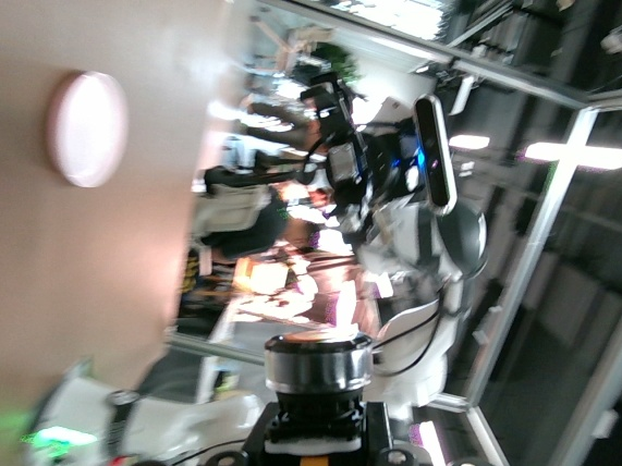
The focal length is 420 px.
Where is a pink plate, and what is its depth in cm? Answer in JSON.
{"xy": [87, 129], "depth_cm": 69.2}
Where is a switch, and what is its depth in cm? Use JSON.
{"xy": [317, 426], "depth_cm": 12.8}
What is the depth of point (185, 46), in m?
1.020
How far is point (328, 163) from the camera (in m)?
0.434
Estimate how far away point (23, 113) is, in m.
0.551
